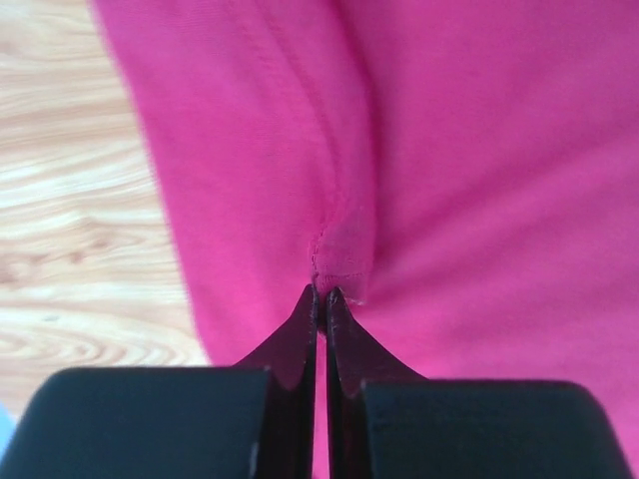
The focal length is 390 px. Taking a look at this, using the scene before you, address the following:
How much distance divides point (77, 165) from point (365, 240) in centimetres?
13.5

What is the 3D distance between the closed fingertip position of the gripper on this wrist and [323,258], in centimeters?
1.5

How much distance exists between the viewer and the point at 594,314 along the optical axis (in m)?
0.14

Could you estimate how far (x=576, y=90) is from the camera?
0.11 metres

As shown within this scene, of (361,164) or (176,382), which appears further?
(361,164)

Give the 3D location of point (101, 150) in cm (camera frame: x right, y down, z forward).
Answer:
(-9.7, -4.0, 16.6)

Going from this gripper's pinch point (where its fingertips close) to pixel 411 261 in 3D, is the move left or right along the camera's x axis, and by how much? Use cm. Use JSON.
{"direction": "right", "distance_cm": 3.3}

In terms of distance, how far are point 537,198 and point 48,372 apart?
1.078 ft

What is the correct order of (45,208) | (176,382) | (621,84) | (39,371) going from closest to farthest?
(176,382) → (621,84) → (45,208) → (39,371)

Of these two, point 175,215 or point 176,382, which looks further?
point 175,215

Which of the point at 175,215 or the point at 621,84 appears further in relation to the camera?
the point at 175,215

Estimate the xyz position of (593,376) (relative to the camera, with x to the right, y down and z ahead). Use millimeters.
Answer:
(103, 52, 149)

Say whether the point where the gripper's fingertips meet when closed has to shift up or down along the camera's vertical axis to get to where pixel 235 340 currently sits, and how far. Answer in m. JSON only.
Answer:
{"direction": "down", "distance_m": 0.028}

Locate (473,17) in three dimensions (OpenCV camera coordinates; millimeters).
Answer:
(40, -62, 105)

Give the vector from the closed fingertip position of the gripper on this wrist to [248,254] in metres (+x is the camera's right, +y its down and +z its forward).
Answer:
(-0.032, -0.015, 0.016)

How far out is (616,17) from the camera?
0.320 feet

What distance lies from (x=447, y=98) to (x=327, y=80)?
0.04 meters

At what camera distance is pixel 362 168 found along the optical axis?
0.13 meters

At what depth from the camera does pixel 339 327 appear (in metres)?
0.10

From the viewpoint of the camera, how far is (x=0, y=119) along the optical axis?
0.571ft

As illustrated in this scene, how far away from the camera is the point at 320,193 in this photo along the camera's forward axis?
0.470 ft

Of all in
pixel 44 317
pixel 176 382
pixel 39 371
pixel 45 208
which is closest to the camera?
pixel 176 382

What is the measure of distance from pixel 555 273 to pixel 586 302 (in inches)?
0.62

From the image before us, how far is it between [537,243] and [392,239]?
0.160 feet

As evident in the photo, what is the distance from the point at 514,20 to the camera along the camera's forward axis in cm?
10.3

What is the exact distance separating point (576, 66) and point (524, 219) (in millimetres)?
47

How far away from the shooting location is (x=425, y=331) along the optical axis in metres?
0.16
